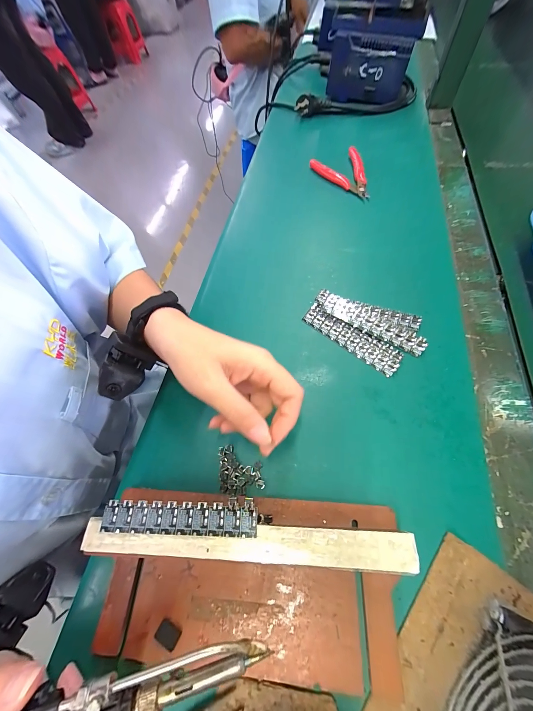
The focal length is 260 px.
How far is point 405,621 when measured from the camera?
17.5 centimetres

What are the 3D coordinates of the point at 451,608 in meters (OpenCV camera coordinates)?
(0.123, 0.169, 0.175)

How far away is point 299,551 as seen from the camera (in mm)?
168

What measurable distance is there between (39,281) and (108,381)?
9.2cm

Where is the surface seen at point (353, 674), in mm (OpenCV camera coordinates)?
(53, 195, 161)

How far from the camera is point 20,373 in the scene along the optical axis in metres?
0.182

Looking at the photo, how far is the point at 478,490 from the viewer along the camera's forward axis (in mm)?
209

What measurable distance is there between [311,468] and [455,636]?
13.1cm

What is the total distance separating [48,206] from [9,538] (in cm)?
25.0

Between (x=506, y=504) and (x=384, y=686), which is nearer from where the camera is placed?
(x=384, y=686)

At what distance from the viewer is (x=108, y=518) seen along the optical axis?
0.608ft

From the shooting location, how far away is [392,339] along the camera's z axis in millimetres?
270

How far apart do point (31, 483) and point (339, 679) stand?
0.791 ft

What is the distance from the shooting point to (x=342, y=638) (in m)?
0.169

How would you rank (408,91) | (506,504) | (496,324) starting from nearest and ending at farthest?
(506,504) → (496,324) → (408,91)

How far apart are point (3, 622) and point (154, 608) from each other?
4.48 inches

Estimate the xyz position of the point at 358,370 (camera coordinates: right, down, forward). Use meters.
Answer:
(0.092, 0.015, 0.263)

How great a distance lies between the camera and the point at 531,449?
21.8cm

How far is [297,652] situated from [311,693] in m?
0.022

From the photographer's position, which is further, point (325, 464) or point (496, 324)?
point (496, 324)

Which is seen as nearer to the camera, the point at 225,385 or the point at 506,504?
the point at 225,385

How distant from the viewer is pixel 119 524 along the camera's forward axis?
0.600ft

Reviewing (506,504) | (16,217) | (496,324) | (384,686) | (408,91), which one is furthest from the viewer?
(408,91)
